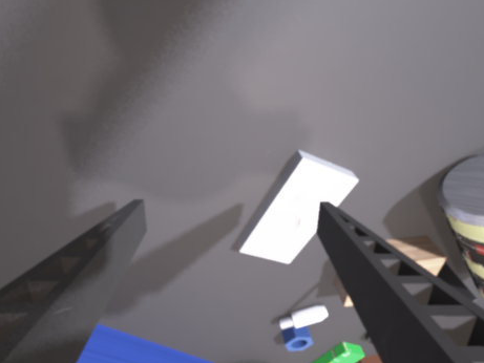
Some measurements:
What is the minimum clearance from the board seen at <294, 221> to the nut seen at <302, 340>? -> 4 inches
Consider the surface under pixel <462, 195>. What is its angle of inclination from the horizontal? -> 90°
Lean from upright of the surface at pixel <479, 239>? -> 37°
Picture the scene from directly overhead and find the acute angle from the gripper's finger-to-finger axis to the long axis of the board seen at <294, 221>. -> 65°
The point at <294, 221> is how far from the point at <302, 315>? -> 5 inches
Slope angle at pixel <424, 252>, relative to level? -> 90°
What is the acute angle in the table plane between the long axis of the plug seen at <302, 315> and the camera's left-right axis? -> 18°
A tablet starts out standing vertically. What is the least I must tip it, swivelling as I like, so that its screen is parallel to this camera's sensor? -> 54°
